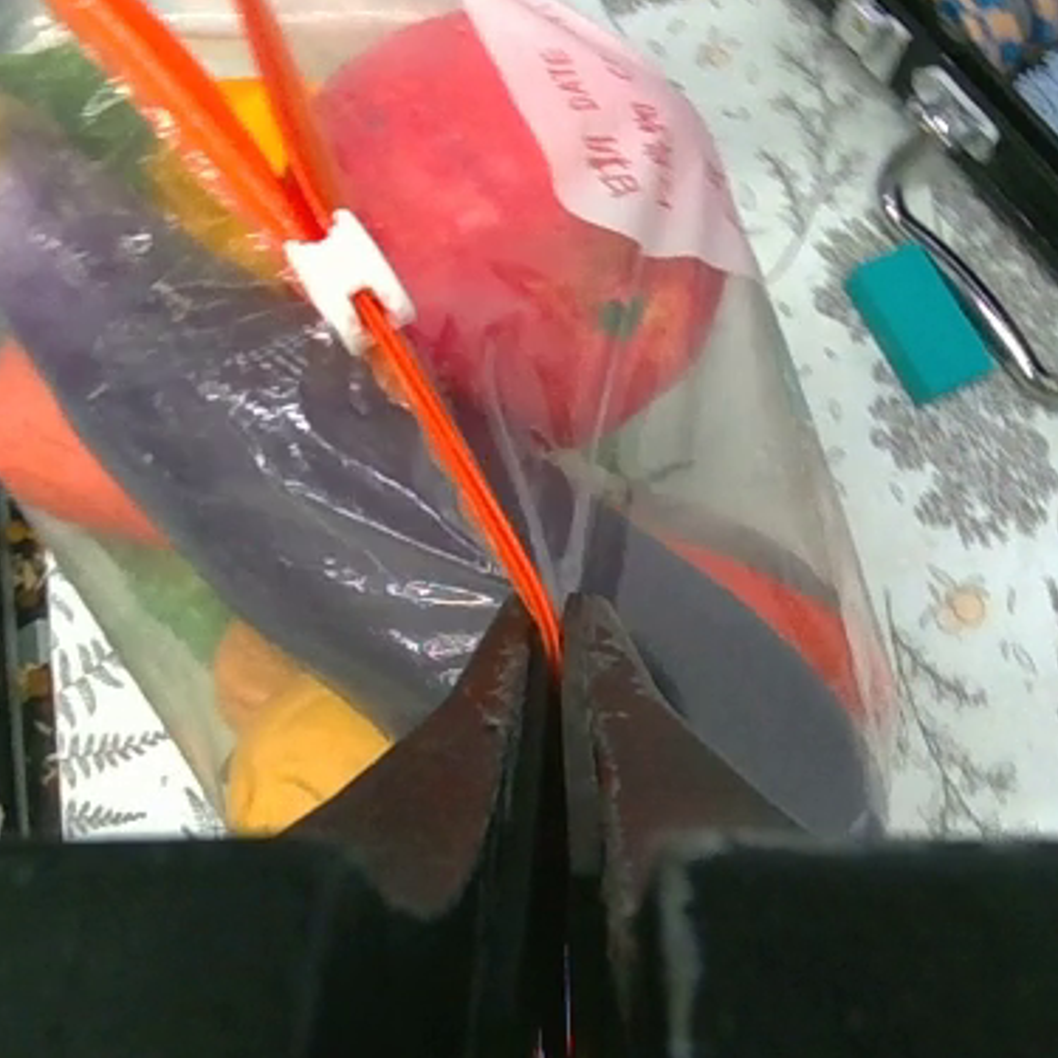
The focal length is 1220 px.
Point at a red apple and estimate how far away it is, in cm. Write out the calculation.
Location: (565, 320)
Edges: (331, 77), (652, 398)
Span in pixels = √((652 − 331)² + (398 − 77)²) = 454 px
Actual span ≈ 6.7 cm
Depth = focal length × actual span ÷ span in pixels = 1220 × 6.7 ÷ 454 = 18.0 cm
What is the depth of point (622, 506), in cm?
15.7
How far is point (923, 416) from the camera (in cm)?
39.3
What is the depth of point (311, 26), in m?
0.18
